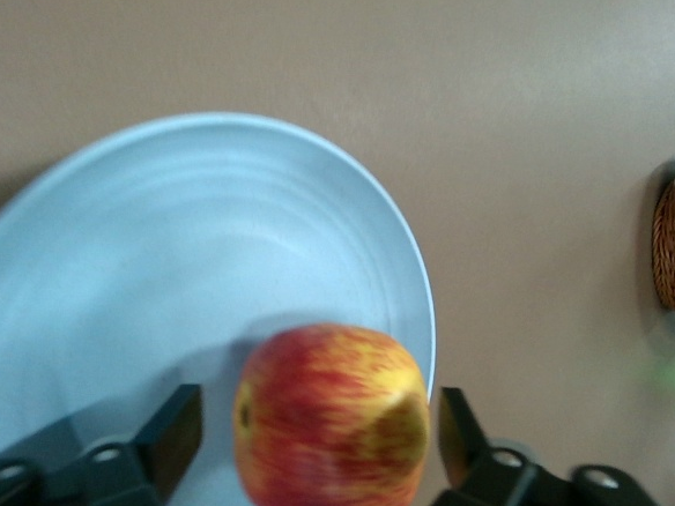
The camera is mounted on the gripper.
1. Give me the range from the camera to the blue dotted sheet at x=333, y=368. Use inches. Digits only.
Not visible
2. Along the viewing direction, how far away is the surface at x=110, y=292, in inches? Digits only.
6.3
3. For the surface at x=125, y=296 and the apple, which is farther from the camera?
surface at x=125, y=296
